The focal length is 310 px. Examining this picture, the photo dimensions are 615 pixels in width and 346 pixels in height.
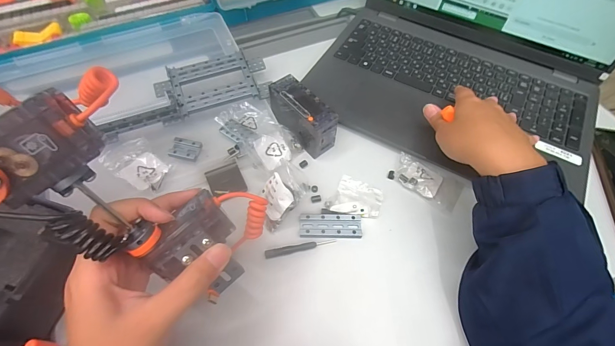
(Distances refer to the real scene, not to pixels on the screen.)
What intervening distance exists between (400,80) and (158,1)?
381 millimetres

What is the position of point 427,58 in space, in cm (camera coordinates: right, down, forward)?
(17.4, -16.6, 45.0)

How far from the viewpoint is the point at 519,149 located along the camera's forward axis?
0.851 ft

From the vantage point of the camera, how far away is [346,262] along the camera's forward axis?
1.010 feet

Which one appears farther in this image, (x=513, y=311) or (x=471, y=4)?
(x=471, y=4)

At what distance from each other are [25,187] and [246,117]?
246 mm

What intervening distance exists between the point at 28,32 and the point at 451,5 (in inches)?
23.85

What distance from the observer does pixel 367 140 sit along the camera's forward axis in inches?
15.19

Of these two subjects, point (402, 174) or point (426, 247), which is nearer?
point (426, 247)

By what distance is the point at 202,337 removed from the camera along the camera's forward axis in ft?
0.90

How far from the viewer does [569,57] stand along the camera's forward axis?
0.43m

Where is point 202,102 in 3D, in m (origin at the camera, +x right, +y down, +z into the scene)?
(-0.126, -0.085, 0.376)

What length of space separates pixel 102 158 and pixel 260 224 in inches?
8.30

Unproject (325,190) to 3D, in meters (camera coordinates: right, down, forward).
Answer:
(0.020, 0.019, 0.351)

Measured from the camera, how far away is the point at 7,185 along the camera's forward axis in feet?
0.51

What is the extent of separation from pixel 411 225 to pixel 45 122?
12.25 inches

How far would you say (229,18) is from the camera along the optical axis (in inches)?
19.04

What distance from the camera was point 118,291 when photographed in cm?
19.4

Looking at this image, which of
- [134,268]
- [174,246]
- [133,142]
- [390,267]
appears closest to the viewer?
[174,246]

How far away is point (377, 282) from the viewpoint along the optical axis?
0.30m

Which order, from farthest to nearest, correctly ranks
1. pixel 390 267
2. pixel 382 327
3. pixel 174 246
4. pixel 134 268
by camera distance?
pixel 390 267 → pixel 382 327 → pixel 134 268 → pixel 174 246

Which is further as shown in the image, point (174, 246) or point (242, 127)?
point (242, 127)

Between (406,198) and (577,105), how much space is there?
0.27 m
